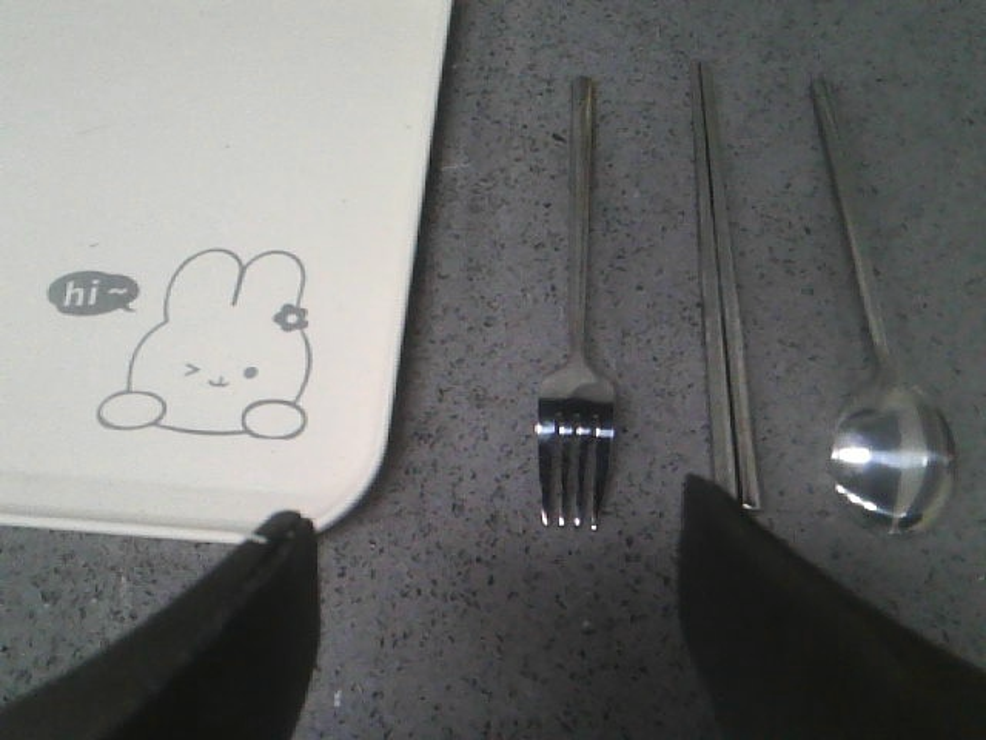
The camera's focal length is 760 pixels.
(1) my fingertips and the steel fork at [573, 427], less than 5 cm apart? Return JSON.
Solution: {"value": false}
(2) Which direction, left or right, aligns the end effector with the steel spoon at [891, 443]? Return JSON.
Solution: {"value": "right"}
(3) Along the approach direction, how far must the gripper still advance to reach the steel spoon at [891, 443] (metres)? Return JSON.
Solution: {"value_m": 0.116}
